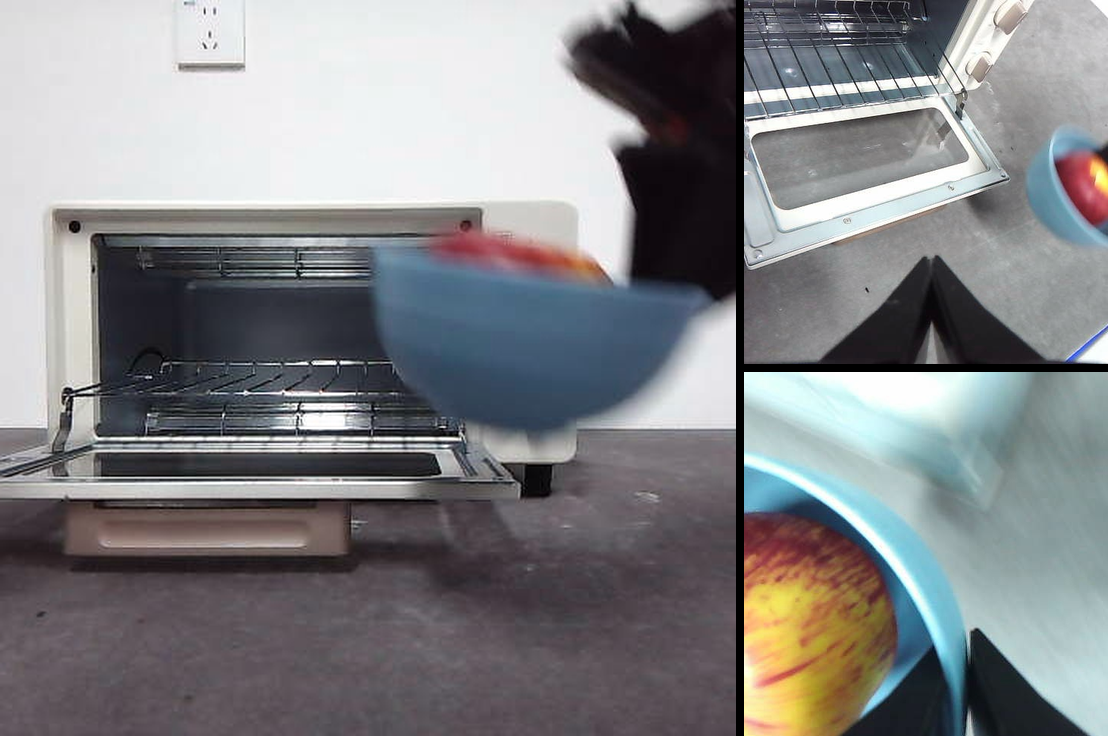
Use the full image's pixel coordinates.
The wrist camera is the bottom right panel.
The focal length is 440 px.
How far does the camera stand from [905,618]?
0.132m

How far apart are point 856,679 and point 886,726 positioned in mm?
32

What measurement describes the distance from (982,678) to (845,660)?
0.032 m

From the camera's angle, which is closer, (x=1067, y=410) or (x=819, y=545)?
(x=819, y=545)

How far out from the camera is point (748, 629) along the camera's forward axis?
0.099 meters

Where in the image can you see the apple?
(756, 636)

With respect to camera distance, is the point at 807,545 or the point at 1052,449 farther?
the point at 1052,449

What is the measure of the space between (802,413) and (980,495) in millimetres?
119

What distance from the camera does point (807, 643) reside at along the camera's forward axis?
0.330 ft

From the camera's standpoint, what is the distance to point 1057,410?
0.203 metres

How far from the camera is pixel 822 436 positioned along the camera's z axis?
0.260 m

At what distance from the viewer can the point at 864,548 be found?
4.80 inches

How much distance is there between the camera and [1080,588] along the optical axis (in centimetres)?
20.6

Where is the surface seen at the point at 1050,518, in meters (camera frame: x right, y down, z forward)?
(0.060, -0.017, 0.209)

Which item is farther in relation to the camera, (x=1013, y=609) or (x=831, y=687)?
(x=1013, y=609)

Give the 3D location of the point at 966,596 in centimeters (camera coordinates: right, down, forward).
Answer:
(2.1, 2.2, 23.1)

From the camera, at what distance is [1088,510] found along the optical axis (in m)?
0.202
